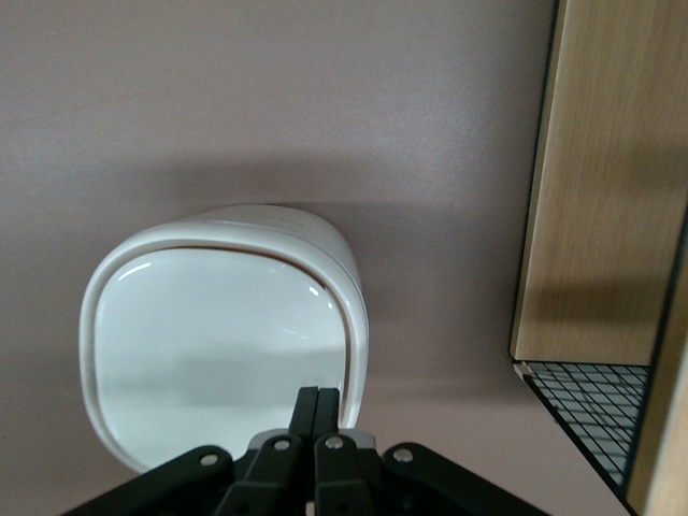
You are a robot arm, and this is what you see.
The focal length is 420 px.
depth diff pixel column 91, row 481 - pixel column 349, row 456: 258 mm.
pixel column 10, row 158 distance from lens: 299 mm.
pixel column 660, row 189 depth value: 283 mm.
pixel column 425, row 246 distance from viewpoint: 310 mm.
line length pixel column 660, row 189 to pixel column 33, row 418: 519 mm.
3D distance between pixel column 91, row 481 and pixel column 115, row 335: 272 mm.
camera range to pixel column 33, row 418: 347 mm.
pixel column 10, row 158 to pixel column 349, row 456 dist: 338 mm.
